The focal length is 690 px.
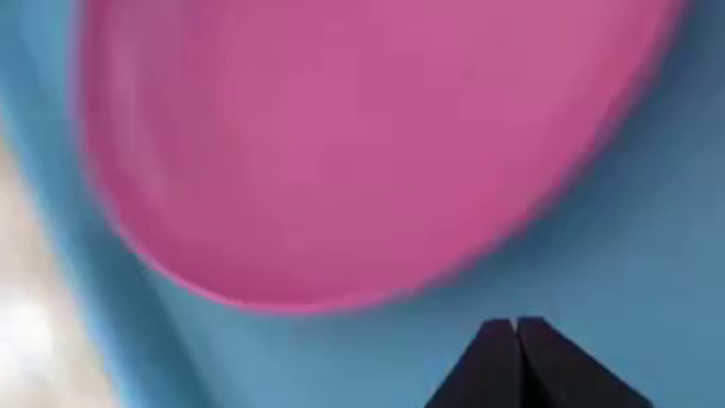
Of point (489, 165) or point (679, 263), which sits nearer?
point (679, 263)

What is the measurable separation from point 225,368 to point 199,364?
0.012 m

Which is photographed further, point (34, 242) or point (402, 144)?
point (34, 242)

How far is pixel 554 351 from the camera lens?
84mm

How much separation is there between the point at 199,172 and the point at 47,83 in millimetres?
147

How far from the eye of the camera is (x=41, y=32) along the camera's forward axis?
1.340 feet

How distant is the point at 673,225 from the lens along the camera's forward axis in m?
0.178

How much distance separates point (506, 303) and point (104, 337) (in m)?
0.160

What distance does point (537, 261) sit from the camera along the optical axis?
20.1cm

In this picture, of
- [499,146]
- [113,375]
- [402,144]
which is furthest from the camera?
[113,375]

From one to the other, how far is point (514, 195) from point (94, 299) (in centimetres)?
18.1

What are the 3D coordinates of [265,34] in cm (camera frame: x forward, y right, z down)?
(28.8, -3.8, -6.8)

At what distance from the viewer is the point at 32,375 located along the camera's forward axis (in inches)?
13.90

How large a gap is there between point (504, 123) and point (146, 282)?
6.79 inches

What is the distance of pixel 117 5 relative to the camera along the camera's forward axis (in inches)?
12.24

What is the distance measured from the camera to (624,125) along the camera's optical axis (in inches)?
7.55

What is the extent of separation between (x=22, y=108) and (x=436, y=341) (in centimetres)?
25.5

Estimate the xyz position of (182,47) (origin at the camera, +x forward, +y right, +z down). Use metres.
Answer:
(0.311, -0.076, -0.067)

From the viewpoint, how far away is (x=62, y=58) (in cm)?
39.5

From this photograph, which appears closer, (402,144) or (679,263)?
(679,263)

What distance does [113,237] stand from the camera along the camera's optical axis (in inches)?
12.41

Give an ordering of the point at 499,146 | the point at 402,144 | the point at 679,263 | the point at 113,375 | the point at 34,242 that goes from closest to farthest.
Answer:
1. the point at 679,263
2. the point at 499,146
3. the point at 402,144
4. the point at 113,375
5. the point at 34,242

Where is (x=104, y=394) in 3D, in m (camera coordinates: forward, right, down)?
(0.318, -0.113, 0.085)
